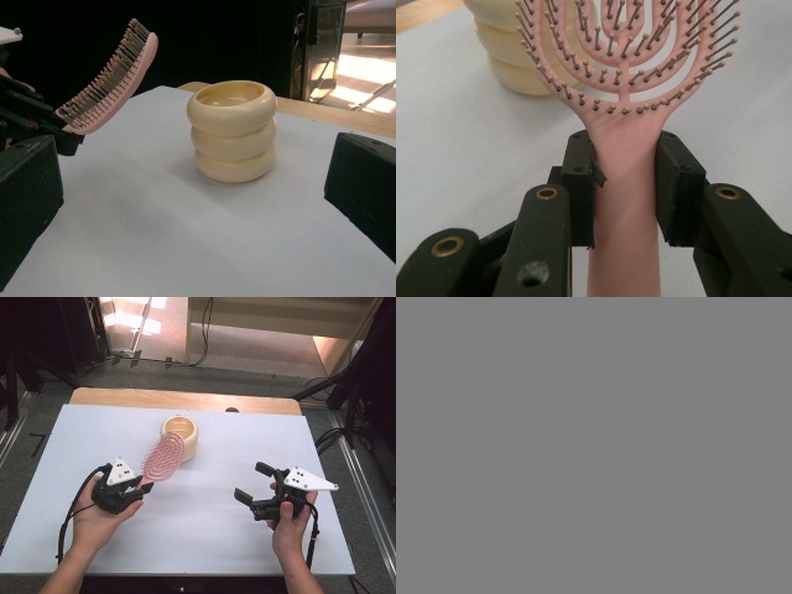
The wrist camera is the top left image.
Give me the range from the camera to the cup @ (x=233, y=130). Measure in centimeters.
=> 28.8 cm
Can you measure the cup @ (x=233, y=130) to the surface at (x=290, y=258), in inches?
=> 5.2 in
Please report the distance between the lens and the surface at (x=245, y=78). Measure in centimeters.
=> 147.3 cm
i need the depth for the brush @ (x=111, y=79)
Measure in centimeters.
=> 24.1 cm
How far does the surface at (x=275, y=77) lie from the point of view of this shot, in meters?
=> 1.566 m
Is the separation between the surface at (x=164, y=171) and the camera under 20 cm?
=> No
